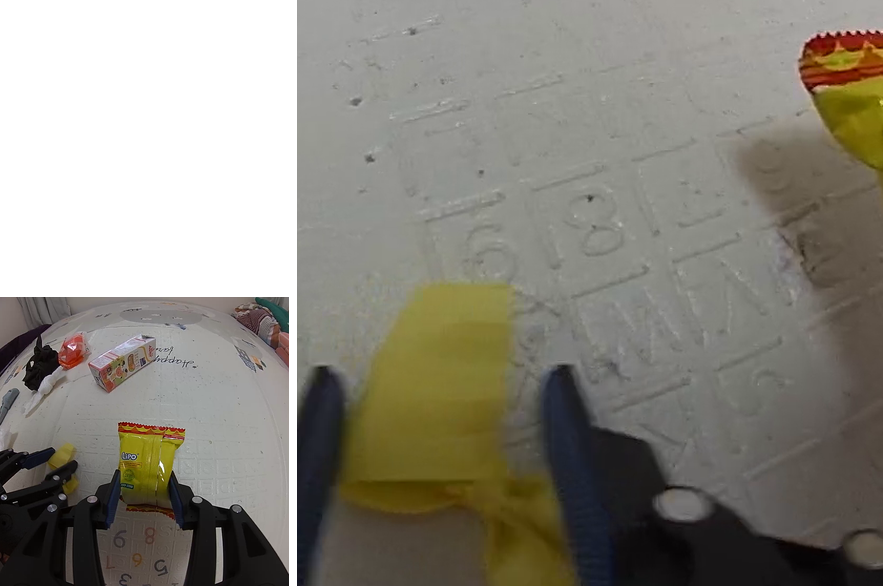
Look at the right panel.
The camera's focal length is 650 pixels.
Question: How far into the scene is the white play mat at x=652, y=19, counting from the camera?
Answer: 15.7cm.

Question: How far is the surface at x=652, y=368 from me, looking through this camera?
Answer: 13.1cm.

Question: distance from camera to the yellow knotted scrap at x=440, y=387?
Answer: 11.4cm.

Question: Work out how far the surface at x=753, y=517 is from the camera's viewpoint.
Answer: 12.6cm.

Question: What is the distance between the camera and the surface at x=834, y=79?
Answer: 11.4cm.

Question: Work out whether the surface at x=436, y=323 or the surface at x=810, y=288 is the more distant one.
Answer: The surface at x=810, y=288.

